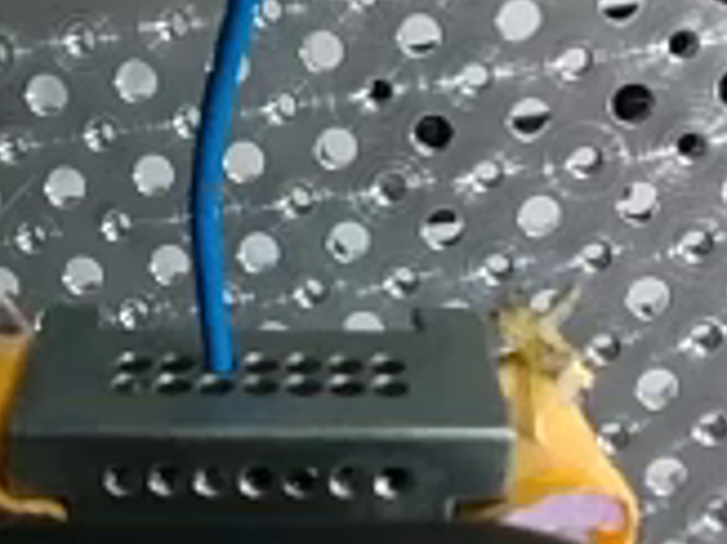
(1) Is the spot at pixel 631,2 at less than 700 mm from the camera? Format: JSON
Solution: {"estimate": true}
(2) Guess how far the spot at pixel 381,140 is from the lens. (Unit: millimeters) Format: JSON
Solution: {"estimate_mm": 293}
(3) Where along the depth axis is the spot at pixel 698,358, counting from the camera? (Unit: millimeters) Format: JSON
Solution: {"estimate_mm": 310}
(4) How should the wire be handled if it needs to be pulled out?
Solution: Grip it close to where it enters the block and pull gently straight out, without bending it sharply.
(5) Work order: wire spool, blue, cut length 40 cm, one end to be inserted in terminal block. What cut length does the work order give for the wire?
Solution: 40 cm
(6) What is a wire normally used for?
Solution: Carrying electrical power or signals
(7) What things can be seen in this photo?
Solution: A blue wire, a dark block with rows of holes, some yellow-orange material and a perforated metal surface.
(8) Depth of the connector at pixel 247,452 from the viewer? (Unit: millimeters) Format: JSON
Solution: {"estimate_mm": 109}
